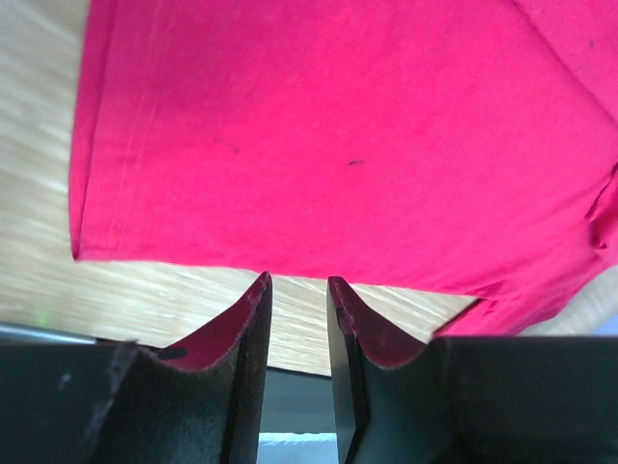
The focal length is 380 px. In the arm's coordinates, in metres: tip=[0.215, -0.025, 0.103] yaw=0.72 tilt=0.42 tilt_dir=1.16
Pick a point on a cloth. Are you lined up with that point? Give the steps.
Cloth: pixel (423, 145)
Spot straight below the gripper: (241, 167)
Error right in the picture ≈ 0.124 m
Error up in the picture ≈ -0.009 m, after correcting for the viewing angle (in raw pixels, the point is above the landing spot)
Picture right, in the arm's axes = (cos(yaw), sin(yaw)) = (cos(0.72), sin(0.72)) = (0.752, 0.659)
Picture up, in the arm's axes = (-sin(yaw), cos(yaw)) = (-0.659, 0.752)
Move = error right × picture right + error up × picture up = 0.124 × (0.752, 0.659) + (-0.009) × (-0.659, 0.752) = (0.099, 0.075) m
Goal = tip + move = (0.215, -0.025) + (0.099, 0.075) = (0.314, 0.050) m
Length of the move = √(0.099² + 0.075²) = 0.124 m
Lined up (within 0.02 m)? 0.124 ≥ 0.02, so no
